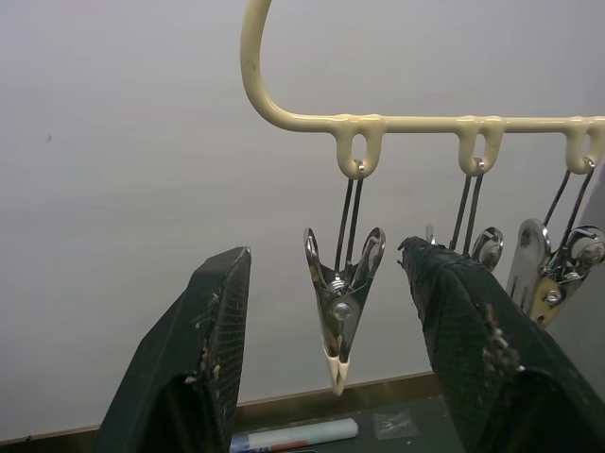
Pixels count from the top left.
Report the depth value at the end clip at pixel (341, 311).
13.5 centimeters
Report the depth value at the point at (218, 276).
7.8 centimeters
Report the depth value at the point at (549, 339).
6.3 centimeters
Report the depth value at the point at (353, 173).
16.5 centimeters
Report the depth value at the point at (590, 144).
19.0 centimeters
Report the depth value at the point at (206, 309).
7.0 centimeters
